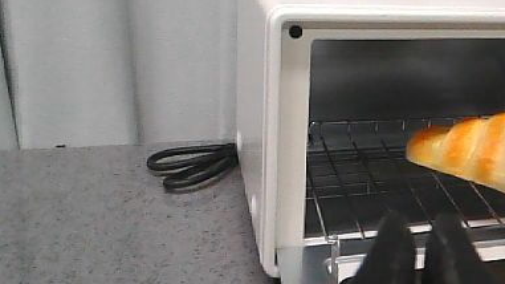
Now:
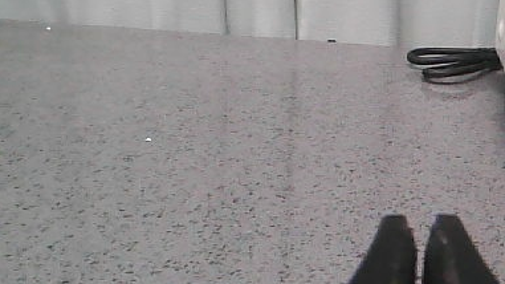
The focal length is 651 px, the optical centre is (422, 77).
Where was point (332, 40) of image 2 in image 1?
[61, 145]
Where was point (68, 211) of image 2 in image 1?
out of view
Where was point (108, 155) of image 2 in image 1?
out of view
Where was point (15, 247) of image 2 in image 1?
out of view
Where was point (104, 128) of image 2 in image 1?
out of view
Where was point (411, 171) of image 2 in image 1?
out of view
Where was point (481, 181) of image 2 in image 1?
out of view
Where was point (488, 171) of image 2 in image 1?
out of view
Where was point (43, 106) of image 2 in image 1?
out of view
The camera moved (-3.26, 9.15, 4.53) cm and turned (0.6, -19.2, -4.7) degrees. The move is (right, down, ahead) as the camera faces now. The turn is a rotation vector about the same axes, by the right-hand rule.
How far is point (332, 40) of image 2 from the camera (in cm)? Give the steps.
Match in image 1: (61, 145)
Lens distortion: too large to triangulate
Estimated depth ≈ 68.0 cm
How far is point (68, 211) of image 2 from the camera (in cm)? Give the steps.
Match in image 1: out of view, so can't triangulate
Estimated depth ≈ 33.4 cm
